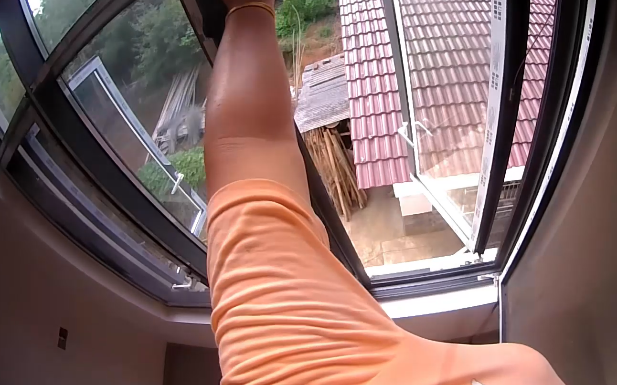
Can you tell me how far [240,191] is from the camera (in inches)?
8.34

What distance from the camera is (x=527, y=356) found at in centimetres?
20.0

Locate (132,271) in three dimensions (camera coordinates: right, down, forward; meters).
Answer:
(-0.877, 0.354, 1.203)

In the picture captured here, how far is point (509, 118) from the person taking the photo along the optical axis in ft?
1.941

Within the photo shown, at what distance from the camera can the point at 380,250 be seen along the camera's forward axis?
709.2 centimetres

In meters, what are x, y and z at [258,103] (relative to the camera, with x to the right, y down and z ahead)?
(-0.047, -0.079, 0.251)

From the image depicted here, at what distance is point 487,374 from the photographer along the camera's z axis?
0.561ft

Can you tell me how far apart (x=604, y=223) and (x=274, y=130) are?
0.793 m

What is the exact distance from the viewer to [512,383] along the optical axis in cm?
16.6

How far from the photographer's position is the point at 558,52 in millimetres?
374

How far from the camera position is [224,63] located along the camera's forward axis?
27.8 cm

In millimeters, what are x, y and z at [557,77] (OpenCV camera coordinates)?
(494, -257, 409)

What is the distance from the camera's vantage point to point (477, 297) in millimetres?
1034
